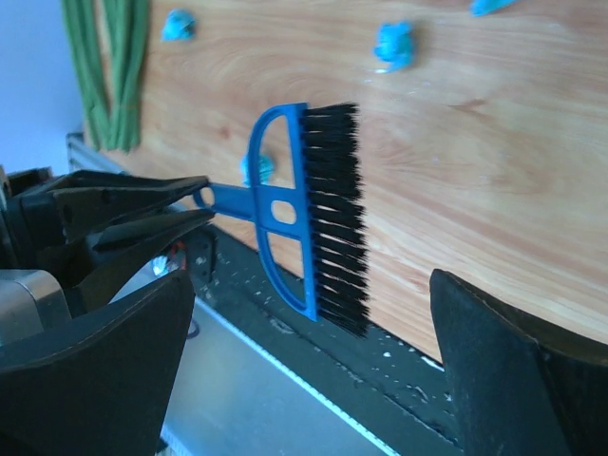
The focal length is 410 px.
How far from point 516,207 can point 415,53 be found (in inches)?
5.04

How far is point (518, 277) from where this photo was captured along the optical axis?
0.280 m

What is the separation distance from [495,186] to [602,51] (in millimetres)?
95

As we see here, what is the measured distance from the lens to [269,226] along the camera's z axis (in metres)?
0.225

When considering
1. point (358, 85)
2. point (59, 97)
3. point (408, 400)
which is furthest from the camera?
point (59, 97)

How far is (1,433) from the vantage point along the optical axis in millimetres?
60

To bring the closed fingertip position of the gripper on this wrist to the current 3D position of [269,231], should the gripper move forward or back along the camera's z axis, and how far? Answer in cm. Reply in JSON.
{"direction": "forward", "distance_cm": 7.7}

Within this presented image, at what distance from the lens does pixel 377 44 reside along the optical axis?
0.990ft

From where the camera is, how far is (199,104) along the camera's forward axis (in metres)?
0.458

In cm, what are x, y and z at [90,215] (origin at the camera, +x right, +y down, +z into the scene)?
(-9.8, -0.6, 18.8)

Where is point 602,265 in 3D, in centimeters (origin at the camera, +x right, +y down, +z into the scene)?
(18.4, 2.3, 24.5)

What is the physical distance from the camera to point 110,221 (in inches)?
8.06

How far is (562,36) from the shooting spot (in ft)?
0.749

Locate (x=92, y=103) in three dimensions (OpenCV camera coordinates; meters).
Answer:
(-0.306, -0.181, 0.592)

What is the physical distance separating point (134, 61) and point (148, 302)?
46.8cm

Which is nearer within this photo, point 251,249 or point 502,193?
point 502,193

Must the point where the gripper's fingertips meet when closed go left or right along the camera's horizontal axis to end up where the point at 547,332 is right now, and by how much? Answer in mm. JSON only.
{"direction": "right", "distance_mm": 54}

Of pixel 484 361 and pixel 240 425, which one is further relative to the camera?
pixel 240 425

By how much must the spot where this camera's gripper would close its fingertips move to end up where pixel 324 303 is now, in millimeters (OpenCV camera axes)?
(13, 20, 51)

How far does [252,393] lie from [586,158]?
0.461 metres

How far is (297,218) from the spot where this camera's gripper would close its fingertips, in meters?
0.051

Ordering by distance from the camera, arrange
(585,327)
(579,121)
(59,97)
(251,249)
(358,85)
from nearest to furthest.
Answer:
(579,121), (585,327), (358,85), (251,249), (59,97)

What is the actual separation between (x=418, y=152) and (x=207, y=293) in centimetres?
34.9

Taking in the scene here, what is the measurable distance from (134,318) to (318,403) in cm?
39.7

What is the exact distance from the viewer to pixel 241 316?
50.4 centimetres

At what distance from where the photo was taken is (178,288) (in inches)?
5.09
